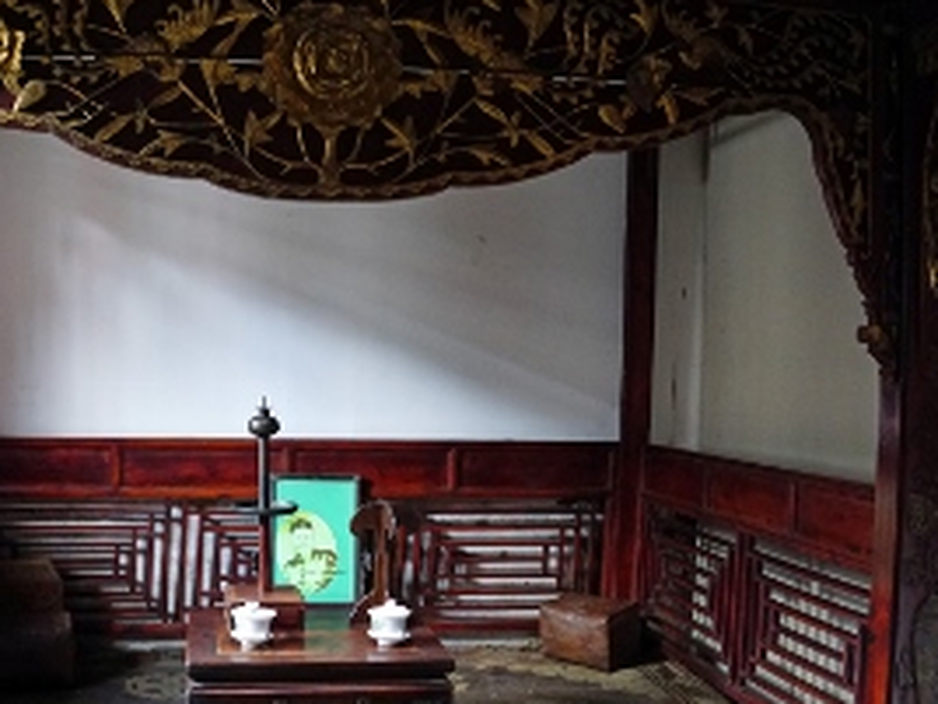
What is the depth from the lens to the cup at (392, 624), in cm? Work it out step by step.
Edge pixels: (389, 598), (389, 644)
Real size across the line of sight: about 11.0 cm
Apparent size = 644 - 598 = 46 px
Focal length: about 1050 px
Distance = focal length * real size / apparent size = 1050 * 11.0 / 46 = 251.1 cm
